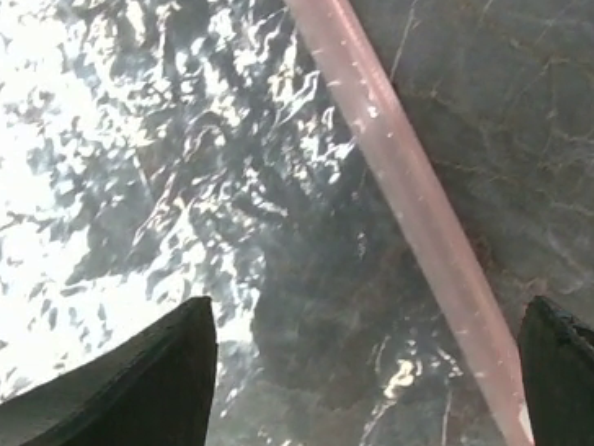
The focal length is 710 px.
What's the distance to the surface at (492, 402) from the camera position? -> 22.2 centimetres.
How far is the surface at (283, 249) from me, looking through this camera? -> 21.3 centimetres.
Please tell me the depth of the surface at (43, 102) as seen from the camera. -> 20.5 centimetres.
What's the camera depth reading for the surface at (10, 152)? -> 20.7 centimetres.
